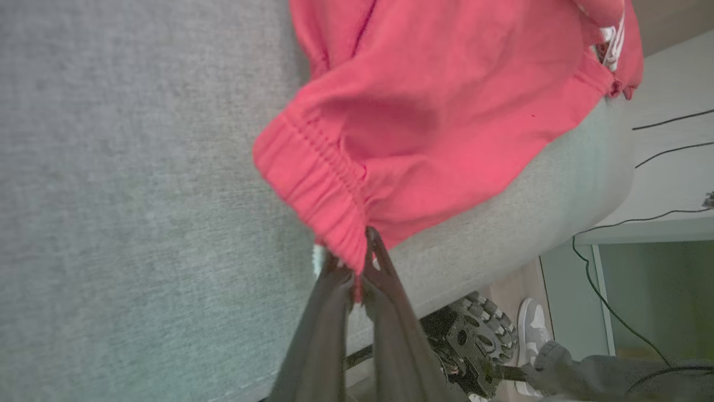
Compute the norm of the vector from the spot at pixel (81,218) to the spot at pixel (490,96). Answer in a sentence. The actual distance between the spot at pixel (81,218) and the spot at pixel (490,96) is close to 22.5 cm.
How far is the spot at pixel (483,210) from where the picture was taken? Answer in a sentence. The distance between the lens and the spot at pixel (483,210) is 20.9 cm.
The spot at pixel (81,218) closer than the spot at pixel (487,206)? (Y/N) Y
What's the depth to the spot at pixel (558,223)? Answer in a sentence. The camera sees the spot at pixel (558,223) at a depth of 29.2 cm.
In this image, which is closer: the spot at pixel (490,96) or the spot at pixel (62,19)? Answer in a sentence. Of the spot at pixel (490,96) and the spot at pixel (62,19), the shallower in depth is the spot at pixel (62,19).
Find the depth of the spot at pixel (263,237). Answer in a sentence. The depth at the spot at pixel (263,237) is 11.2 cm.
Work out how far the spot at pixel (483,210) is from the spot at pixel (487,206). Answer in a sentence. The distance from the spot at pixel (483,210) to the spot at pixel (487,206) is 0.5 cm.
